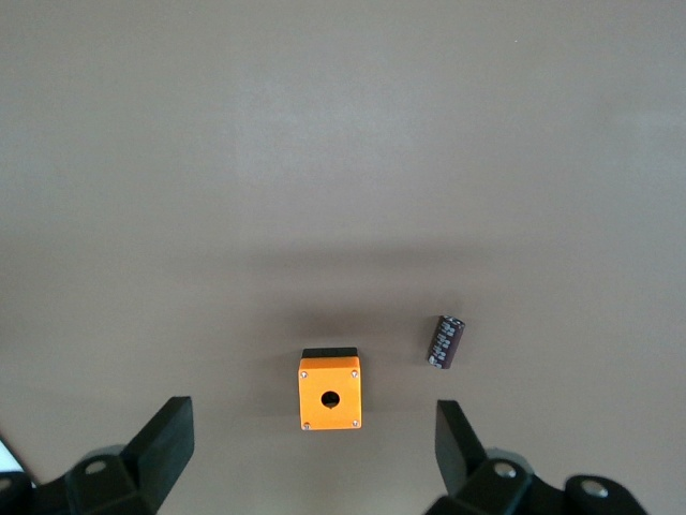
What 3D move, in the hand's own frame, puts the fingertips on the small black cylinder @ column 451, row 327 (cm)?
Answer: Right: 14 centimeters, then down: 6 centimeters, then forward: 34 centimeters.
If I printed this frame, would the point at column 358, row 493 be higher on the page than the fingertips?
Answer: No.
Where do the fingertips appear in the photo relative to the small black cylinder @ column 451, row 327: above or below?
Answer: Below.
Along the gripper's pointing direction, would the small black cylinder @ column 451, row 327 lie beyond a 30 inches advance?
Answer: No.
